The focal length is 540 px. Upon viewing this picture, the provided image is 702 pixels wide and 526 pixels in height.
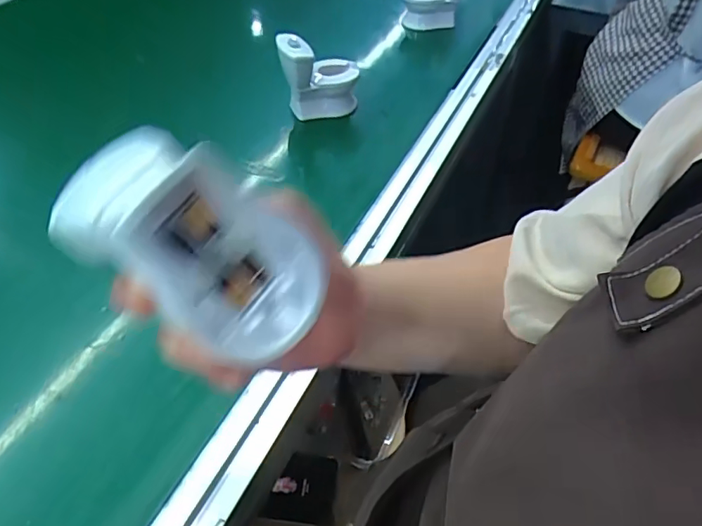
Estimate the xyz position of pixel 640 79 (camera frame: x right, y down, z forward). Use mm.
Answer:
(517, -327, 958)

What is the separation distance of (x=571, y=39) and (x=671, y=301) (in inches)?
38.75

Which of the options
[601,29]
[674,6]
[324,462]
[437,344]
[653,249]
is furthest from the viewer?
[601,29]

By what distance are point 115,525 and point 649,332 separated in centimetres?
34.6

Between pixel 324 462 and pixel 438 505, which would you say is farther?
pixel 324 462

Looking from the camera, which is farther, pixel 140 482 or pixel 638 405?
pixel 140 482

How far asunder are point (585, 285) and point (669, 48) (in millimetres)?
797

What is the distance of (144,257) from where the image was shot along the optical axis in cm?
19.9

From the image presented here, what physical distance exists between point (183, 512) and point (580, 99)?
42.17 inches

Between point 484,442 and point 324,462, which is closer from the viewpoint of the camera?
point 484,442

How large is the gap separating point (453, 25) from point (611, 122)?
0.37 metres

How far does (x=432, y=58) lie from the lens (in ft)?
3.16

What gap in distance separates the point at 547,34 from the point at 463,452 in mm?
954

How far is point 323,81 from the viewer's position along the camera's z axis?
675 mm

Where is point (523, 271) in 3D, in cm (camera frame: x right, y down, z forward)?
(11.3, 0.6, 35.0)

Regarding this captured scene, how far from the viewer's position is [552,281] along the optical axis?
0.33 metres

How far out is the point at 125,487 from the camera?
373 millimetres

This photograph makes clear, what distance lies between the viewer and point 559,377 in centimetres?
26.0

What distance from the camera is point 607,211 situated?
0.31m

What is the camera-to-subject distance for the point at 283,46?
0.64 meters

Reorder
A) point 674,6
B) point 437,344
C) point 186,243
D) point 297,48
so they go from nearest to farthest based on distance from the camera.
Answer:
1. point 186,243
2. point 437,344
3. point 297,48
4. point 674,6

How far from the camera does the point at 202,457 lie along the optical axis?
1.226ft

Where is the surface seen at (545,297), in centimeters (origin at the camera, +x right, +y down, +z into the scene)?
(12.4, 2.2, 34.3)
